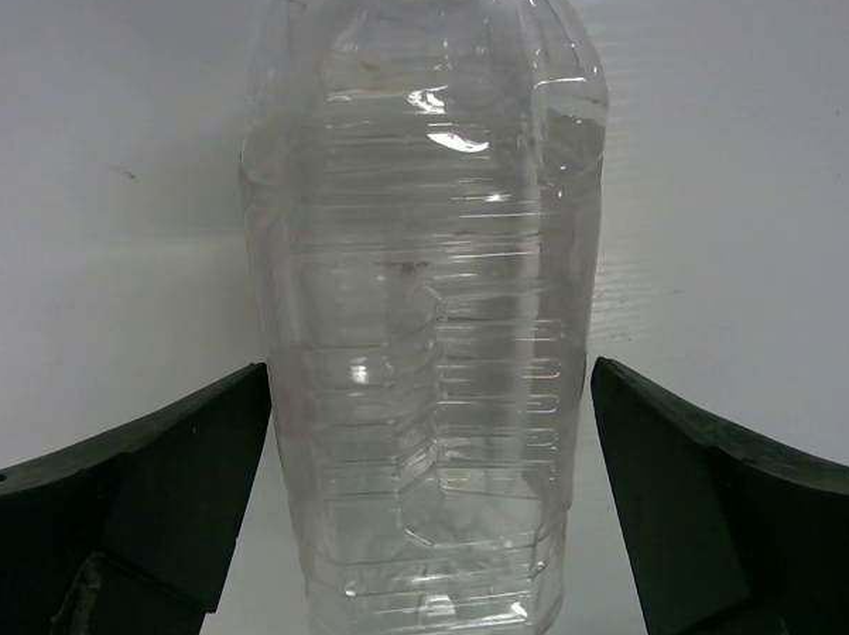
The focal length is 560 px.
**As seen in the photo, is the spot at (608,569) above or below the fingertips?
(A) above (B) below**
B

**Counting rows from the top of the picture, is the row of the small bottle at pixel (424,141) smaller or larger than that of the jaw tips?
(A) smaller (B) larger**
A

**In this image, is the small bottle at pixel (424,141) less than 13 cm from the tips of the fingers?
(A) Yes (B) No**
A

